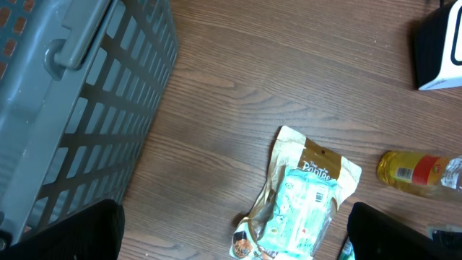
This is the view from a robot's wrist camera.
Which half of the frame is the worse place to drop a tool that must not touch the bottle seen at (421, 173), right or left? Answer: Right.
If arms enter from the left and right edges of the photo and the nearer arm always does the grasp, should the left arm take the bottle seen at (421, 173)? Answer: No.
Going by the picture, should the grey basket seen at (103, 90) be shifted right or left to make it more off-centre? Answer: Left.
